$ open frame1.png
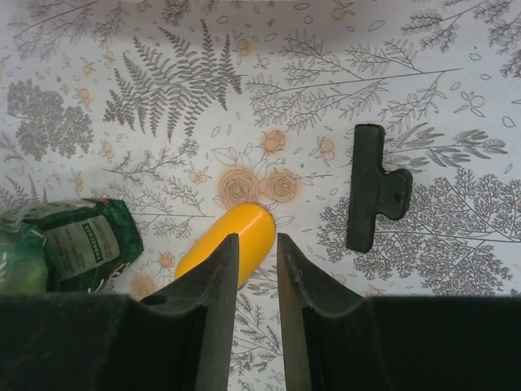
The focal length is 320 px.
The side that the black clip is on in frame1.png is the right.
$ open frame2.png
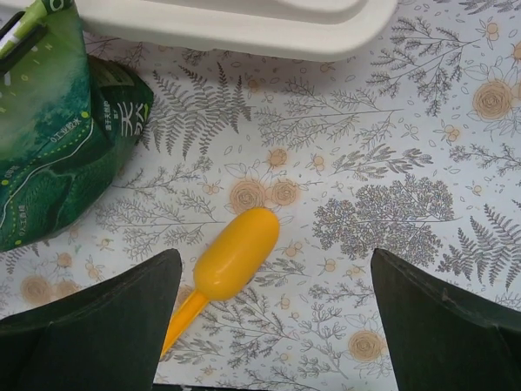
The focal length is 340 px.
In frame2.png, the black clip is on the left.
